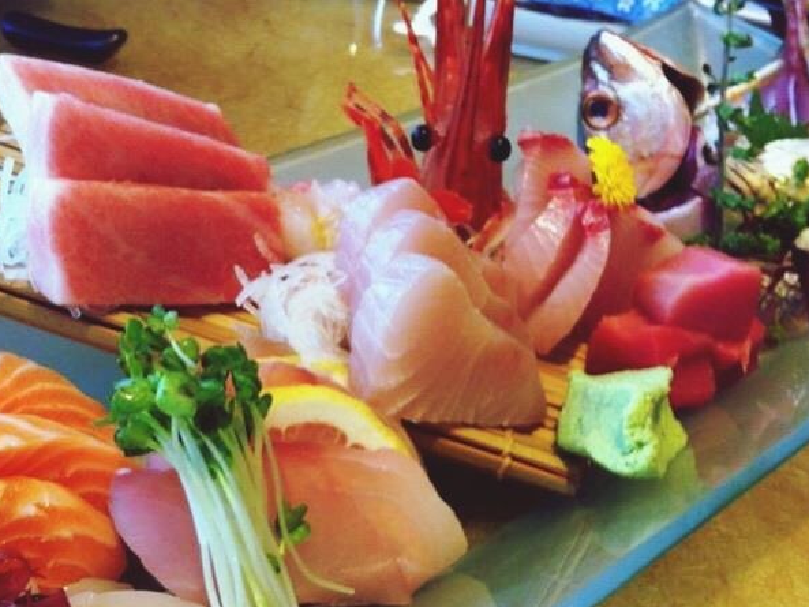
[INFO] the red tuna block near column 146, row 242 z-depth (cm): 40
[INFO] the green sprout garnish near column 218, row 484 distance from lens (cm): 34
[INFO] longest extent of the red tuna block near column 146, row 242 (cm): 6
